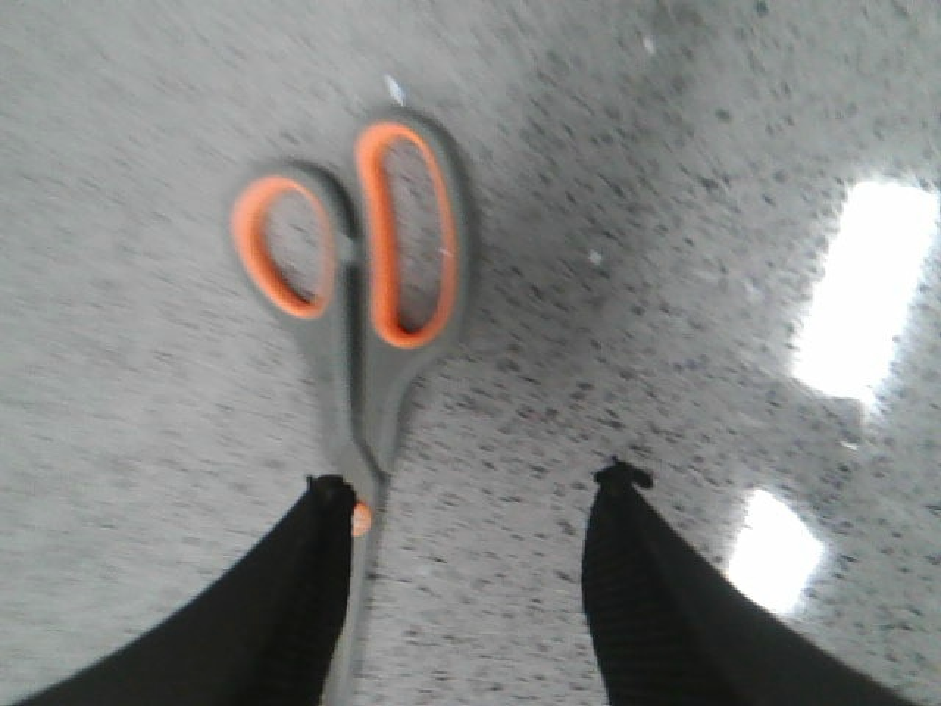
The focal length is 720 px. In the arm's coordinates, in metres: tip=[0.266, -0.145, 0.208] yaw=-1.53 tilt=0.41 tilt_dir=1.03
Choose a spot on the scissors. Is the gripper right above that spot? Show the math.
Scissors: at (363, 356)
Going straight down, the gripper lands at: (574, 405)
Gap right in the picture ≈ -0.061 m
Gap up in the picture ≈ 0.009 m
Picture right, in the arm's axes = (cos(yaw), sin(yaw)) = (cos(-1.53), sin(-1.53)) = (0.041, -0.999)
Picture up, in the arm's axes = (-sin(yaw), cos(yaw)) = (0.999, 0.041)
Move = gap right × picture right + gap up × picture up = -0.061 × (0.041, -0.999) + 0.009 × (0.999, 0.041) = (0.006, 0.061) m
Target = tip + move = (0.266, -0.145) + (0.006, 0.061) = (0.272, -0.084) m
Length of the move = √(0.006² + 0.061²) = 0.061 m
Lined up (within 0.02 m)? 0.061 ≥ 0.02, so no
